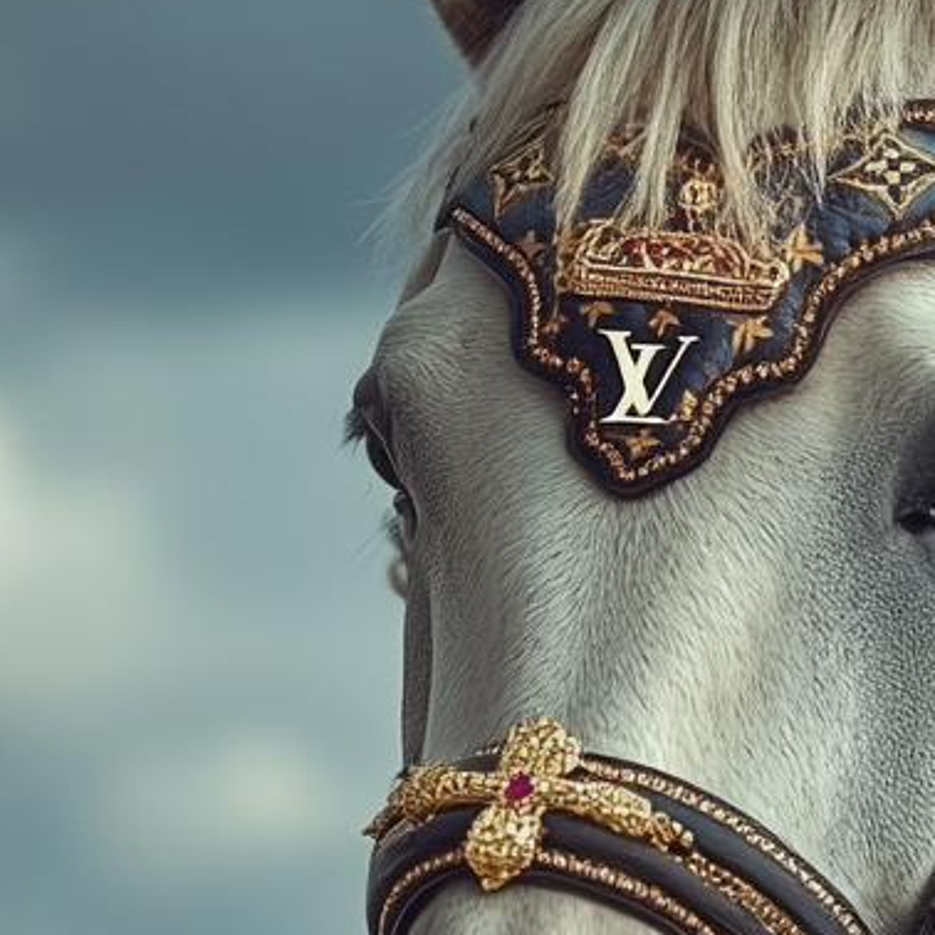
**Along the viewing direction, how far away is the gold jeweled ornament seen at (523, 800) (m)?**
~1.37 m

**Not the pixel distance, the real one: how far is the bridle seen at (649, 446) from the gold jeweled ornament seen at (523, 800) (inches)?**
~6 in

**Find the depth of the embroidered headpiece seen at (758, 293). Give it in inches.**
~57 in

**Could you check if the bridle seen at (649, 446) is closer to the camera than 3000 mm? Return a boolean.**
true

